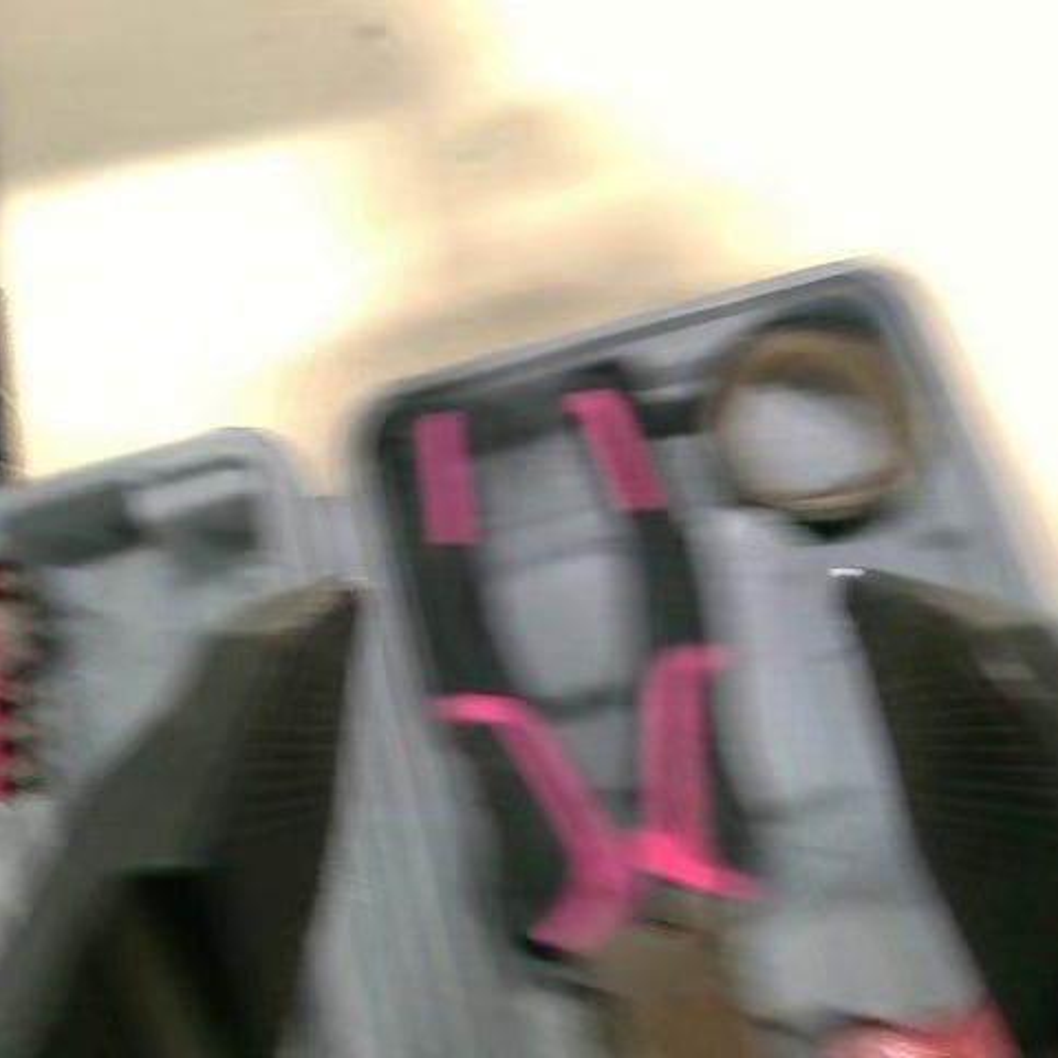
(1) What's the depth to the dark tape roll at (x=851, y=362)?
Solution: about 18.0 centimeters
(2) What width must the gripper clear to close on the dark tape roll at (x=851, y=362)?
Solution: about 4.2 centimeters
